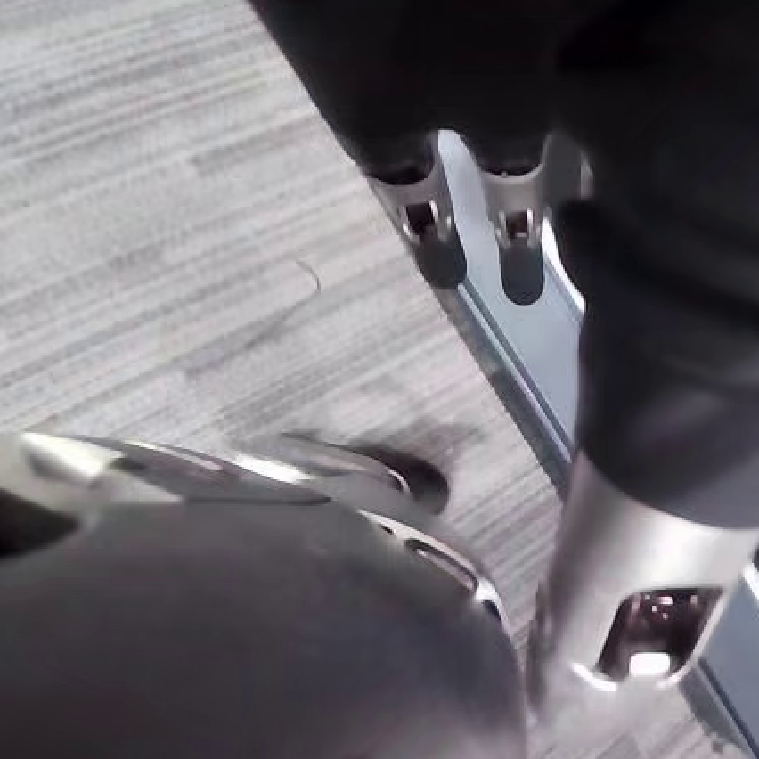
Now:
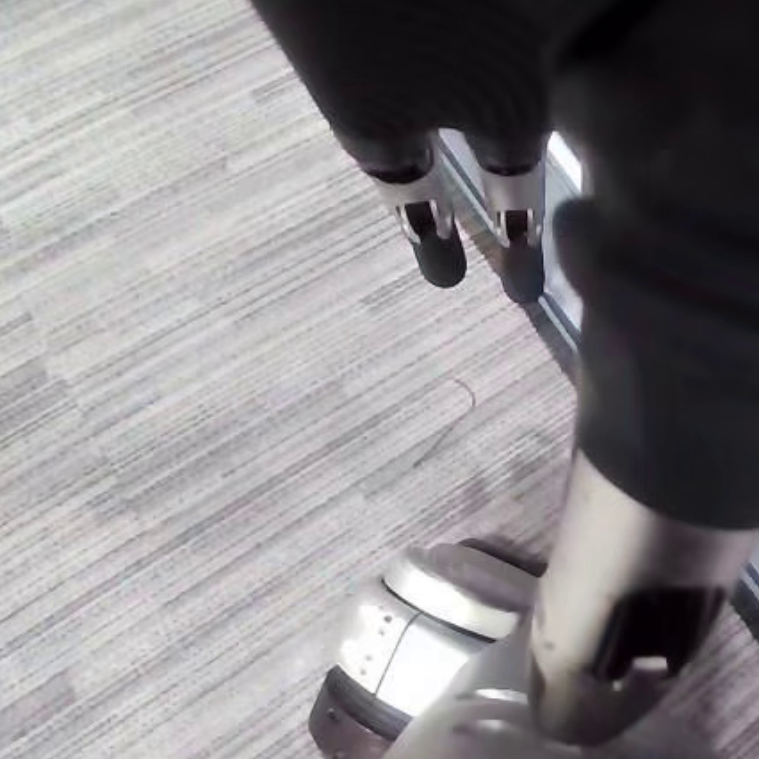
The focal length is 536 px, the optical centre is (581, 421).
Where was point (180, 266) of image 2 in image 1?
out of view
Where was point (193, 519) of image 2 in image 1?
out of view
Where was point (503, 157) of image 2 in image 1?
on the gripper
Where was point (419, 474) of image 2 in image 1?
[252, 356]
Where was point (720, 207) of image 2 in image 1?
on the gripper
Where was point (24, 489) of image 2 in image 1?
out of view
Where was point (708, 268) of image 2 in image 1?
on the gripper
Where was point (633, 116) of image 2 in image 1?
on the gripper
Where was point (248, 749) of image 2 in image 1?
hidden
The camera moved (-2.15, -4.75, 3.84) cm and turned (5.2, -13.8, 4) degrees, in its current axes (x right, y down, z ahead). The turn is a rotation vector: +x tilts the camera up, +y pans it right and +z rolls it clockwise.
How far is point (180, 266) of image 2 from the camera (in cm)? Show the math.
Match in image 1: out of view, so can't triangulate
Depth: about 56.0 cm
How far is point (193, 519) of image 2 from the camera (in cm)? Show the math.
Match in image 1: out of view, so can't triangulate
Depth: about 50.9 cm
